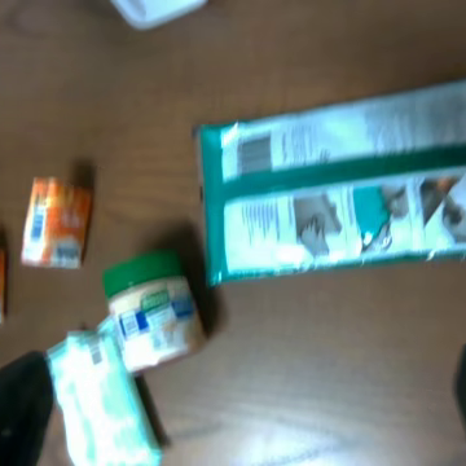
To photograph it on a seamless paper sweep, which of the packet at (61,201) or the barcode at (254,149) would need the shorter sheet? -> the barcode
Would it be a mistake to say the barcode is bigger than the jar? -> yes
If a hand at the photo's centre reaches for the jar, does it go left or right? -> left
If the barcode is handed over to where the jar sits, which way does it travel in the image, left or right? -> left
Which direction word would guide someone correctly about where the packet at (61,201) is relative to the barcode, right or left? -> left
